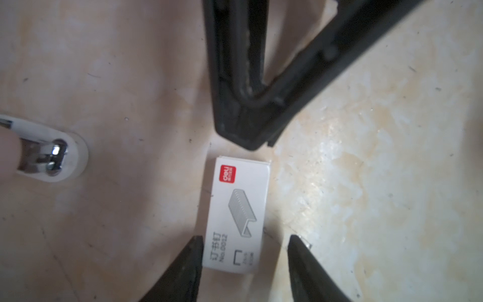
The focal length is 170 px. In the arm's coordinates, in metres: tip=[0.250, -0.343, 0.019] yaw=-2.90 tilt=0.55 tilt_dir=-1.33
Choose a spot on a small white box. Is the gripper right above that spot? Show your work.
Small white box: at (232, 251)
Going straight down, the gripper lands at: (243, 247)
Error right in the image: about -0.007 m
Error up in the image: about -0.001 m
Image right, in the arm's axes = (cos(yaw), sin(yaw)) = (cos(-2.90), sin(-2.90)) = (-0.971, -0.239)
Image up, in the arm's axes = (-sin(yaw), cos(yaw)) = (0.239, -0.971)
Move = error right * image right + error up * image up = -0.007 * (-0.971, -0.239) + (-0.001) * (0.239, -0.971) = (0.007, 0.003) m
New position = tip + move = (0.250, -0.343) + (0.007, 0.003) = (0.257, -0.340) m
Length of the move = sqrt(0.007^2 + 0.003^2) = 0.008 m
Lined up (within 0.02 m)? 0.008 < 0.02, so yes
